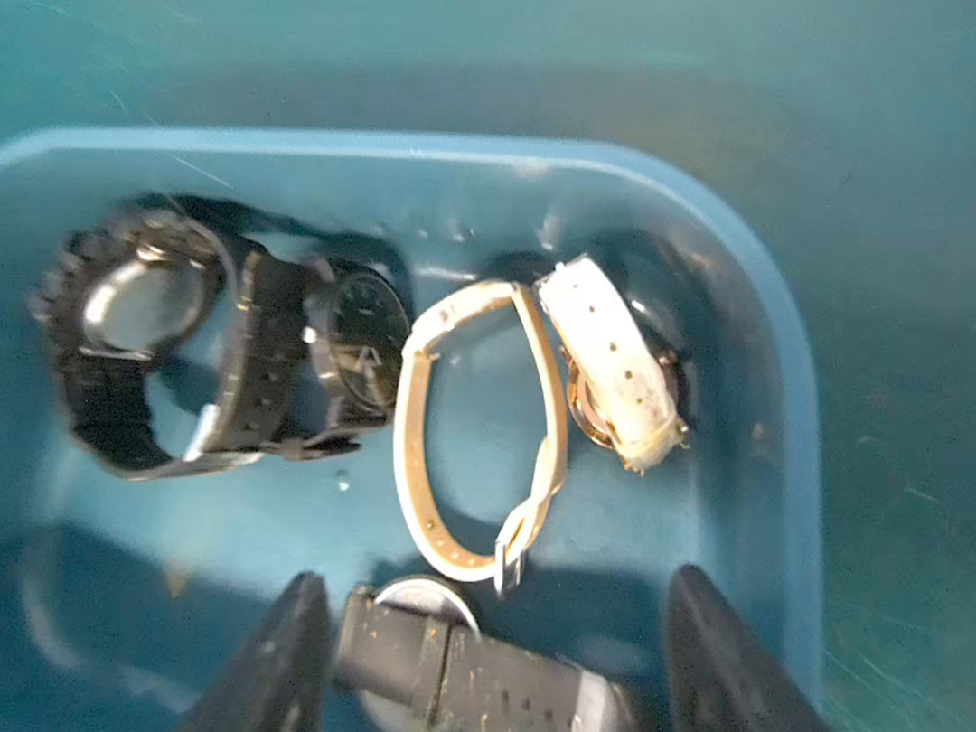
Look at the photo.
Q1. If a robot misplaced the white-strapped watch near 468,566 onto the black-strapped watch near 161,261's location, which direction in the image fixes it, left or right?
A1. Right

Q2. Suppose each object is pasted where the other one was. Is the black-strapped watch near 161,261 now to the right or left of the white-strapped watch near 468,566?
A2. Right

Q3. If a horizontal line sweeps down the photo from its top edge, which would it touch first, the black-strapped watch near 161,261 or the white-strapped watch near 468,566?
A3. The black-strapped watch

